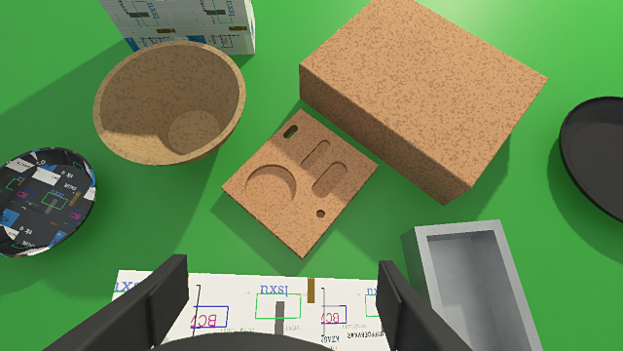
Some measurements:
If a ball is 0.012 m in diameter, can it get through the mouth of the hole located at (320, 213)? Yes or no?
no

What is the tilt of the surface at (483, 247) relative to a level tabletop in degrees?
90°

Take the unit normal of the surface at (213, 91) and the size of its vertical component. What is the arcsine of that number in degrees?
31°

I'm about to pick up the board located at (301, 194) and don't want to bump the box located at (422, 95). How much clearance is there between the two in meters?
0.011 m

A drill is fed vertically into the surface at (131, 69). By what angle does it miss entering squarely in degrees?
69°

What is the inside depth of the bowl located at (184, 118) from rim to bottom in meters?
0.053 m

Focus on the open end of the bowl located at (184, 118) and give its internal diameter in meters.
0.106 m

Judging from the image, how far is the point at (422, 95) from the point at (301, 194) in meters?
0.130 m

